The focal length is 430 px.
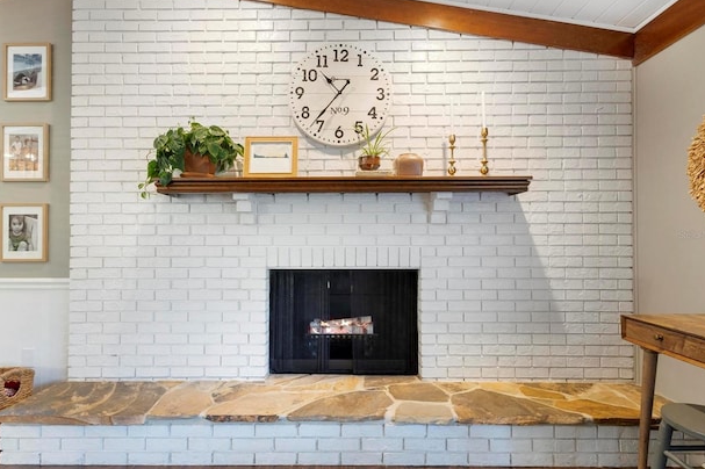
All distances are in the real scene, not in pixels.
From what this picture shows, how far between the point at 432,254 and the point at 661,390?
4.93ft

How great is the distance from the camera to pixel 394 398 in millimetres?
2344

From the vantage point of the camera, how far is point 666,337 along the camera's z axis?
1774 millimetres

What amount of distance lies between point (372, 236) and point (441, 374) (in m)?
0.95

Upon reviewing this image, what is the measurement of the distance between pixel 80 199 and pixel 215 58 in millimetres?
1212

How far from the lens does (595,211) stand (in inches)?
105

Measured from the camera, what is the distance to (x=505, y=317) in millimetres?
2644

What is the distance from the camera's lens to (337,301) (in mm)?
2802

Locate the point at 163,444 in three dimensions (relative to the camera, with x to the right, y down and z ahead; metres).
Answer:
(-0.96, 1.07, 2.17)

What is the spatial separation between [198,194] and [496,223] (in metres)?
1.86

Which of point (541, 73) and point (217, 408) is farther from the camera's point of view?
point (541, 73)

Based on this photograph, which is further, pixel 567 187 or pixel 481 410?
pixel 567 187

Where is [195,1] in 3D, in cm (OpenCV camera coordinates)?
(-98, -145, 266)

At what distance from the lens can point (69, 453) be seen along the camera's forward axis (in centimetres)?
216

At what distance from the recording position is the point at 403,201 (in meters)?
2.66

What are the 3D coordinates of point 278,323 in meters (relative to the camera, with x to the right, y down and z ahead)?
(-0.48, 0.58, 2.78)

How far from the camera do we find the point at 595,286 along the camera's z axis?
105 inches

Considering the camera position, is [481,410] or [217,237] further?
[217,237]

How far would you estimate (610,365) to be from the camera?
8.69ft

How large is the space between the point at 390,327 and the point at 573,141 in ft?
5.36

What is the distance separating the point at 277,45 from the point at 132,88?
0.94 metres
